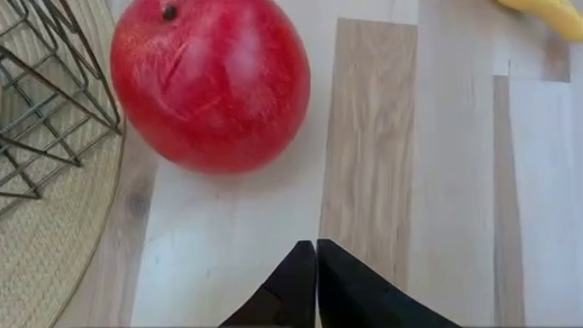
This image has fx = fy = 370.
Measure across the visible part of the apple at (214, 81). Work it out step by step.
True size ≈ 7.9 cm
Endpoints: (112, 81), (310, 81)
Apparent size = 310 - 112 = 198 px
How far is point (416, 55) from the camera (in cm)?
20.5
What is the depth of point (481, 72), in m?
0.20
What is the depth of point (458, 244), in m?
0.18
